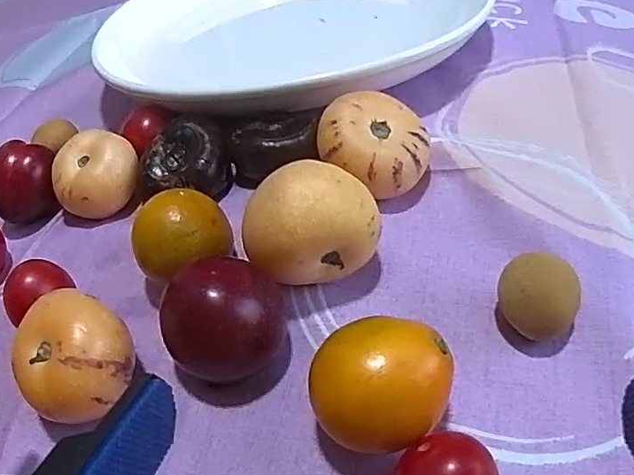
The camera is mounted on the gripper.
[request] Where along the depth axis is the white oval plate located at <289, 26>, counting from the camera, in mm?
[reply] Roughly 345 mm from the viewpoint.
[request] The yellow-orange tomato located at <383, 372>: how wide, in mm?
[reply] Something like 38 mm.
